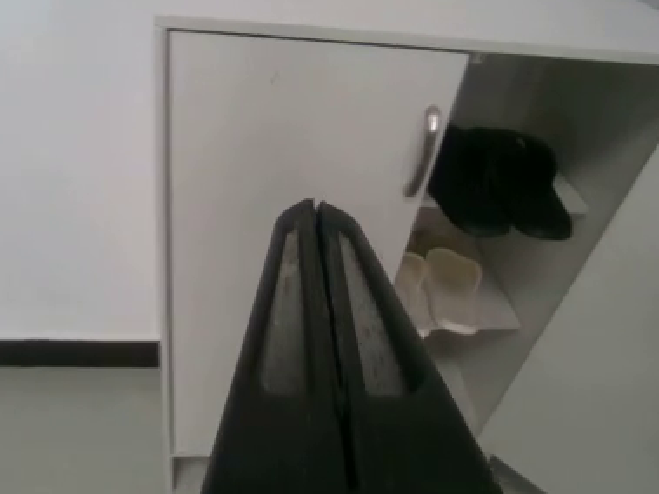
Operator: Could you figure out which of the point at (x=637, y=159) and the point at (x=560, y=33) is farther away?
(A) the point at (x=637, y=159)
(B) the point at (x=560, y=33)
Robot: (A)
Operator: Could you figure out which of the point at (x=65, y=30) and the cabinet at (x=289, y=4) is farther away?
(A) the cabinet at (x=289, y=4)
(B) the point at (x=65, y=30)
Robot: (B)
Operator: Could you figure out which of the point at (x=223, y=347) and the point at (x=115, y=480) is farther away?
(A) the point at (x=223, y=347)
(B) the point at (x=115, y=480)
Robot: (B)
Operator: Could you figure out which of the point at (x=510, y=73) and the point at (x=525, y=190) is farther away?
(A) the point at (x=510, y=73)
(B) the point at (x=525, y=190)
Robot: (A)
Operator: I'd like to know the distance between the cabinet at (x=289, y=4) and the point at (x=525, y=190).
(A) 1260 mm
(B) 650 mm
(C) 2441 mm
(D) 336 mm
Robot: (D)
